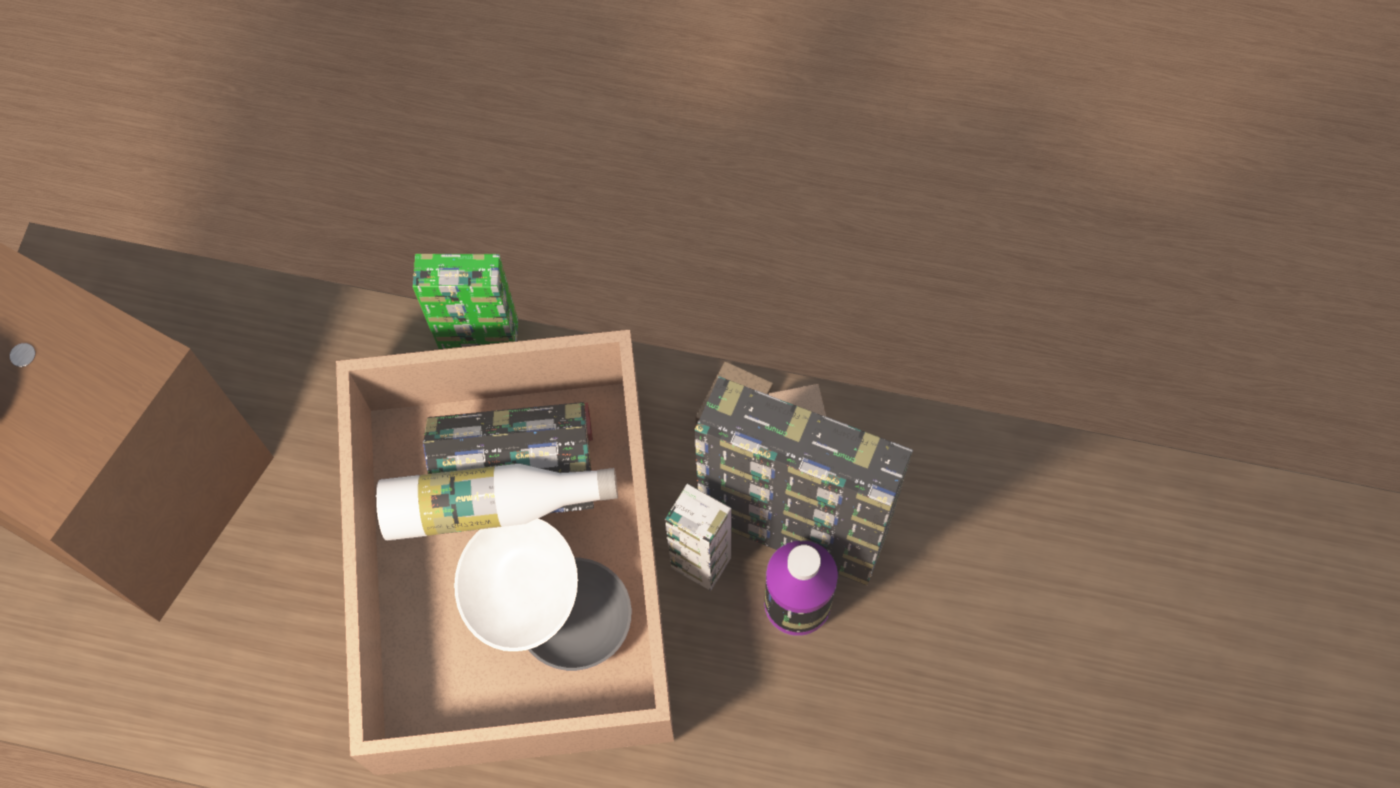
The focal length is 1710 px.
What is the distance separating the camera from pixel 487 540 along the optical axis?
5.692 ft

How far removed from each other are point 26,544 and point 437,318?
1.622ft

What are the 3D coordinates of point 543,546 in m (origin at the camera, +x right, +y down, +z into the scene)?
(-0.158, 0.154, 1.728)

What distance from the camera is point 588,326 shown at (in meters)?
2.715

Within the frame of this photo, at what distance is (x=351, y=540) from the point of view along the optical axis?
1673mm

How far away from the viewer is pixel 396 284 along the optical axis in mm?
2746

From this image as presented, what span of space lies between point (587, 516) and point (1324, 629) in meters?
0.765

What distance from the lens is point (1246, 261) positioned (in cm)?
273.6

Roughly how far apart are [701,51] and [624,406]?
1.207m

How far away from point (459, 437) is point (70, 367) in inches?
14.54

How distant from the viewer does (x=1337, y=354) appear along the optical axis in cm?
267.7

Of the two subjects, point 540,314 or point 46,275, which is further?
point 540,314

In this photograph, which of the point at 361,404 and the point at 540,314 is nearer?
the point at 361,404

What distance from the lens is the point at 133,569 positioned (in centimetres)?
165.7

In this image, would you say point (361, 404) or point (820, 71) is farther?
point (820, 71)

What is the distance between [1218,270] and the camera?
273.2 centimetres

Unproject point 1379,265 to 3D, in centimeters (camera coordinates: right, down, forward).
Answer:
(108.3, -20.5, 273.0)
